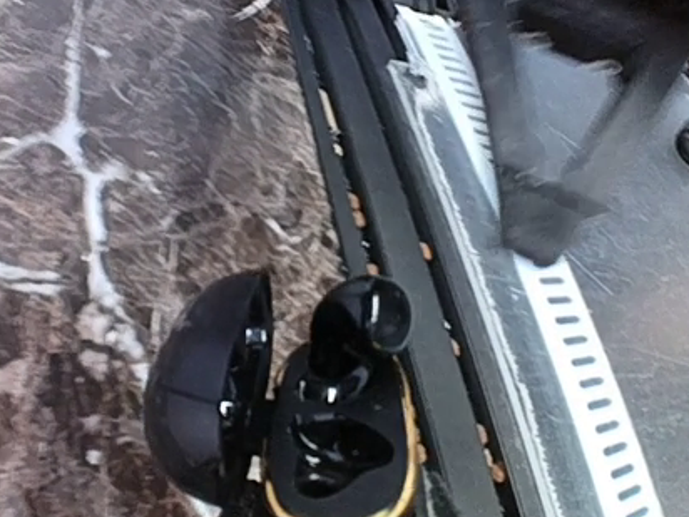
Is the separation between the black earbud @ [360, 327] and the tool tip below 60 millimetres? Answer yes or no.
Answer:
Yes.
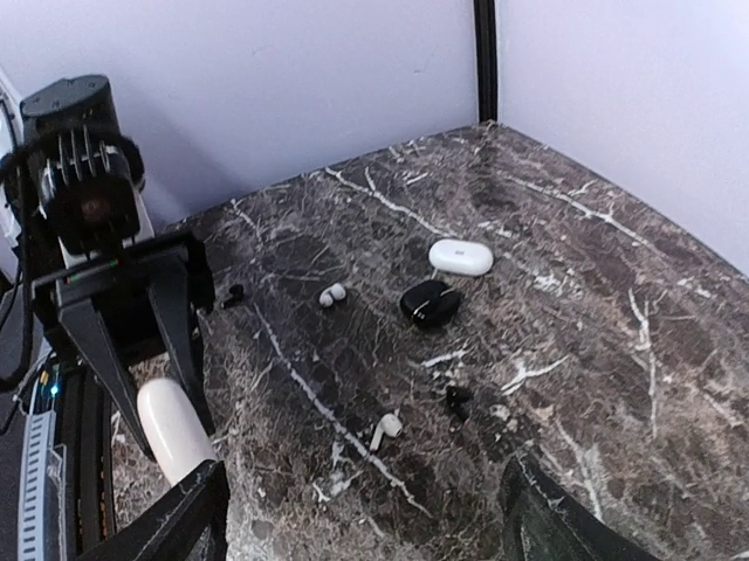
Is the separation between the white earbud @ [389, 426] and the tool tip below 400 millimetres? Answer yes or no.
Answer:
Yes.
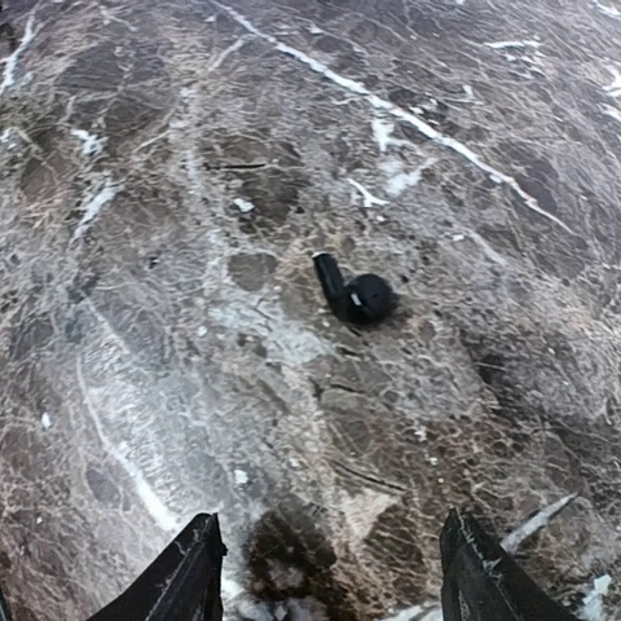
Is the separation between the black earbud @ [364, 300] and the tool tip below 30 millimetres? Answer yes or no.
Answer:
No.
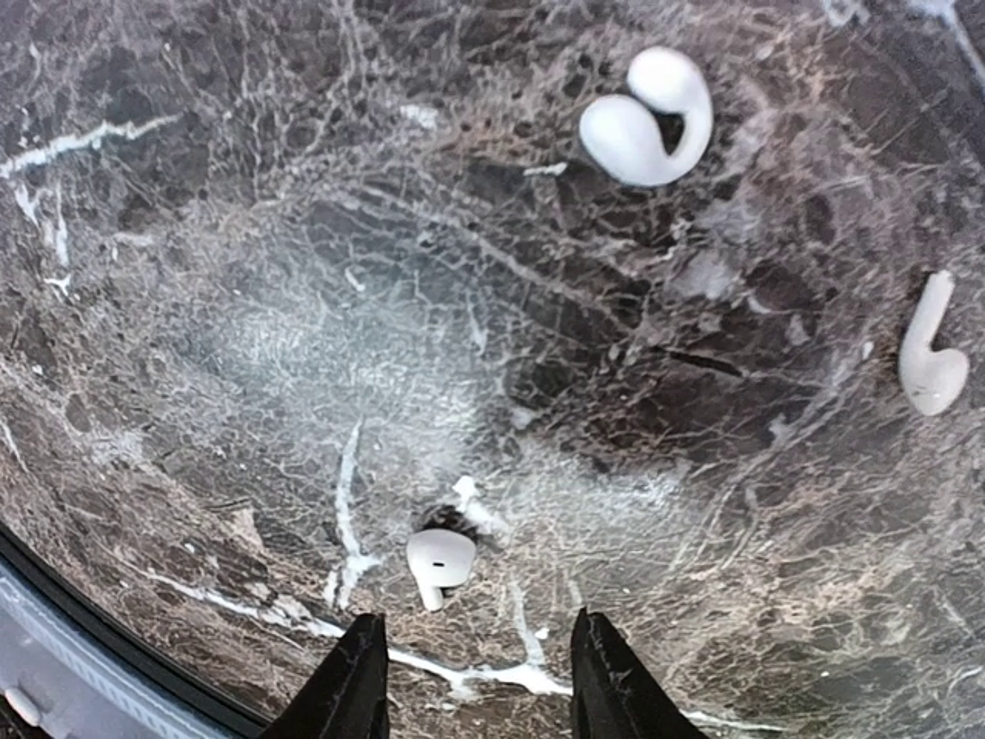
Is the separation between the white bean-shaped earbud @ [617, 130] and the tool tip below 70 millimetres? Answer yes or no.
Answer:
No.
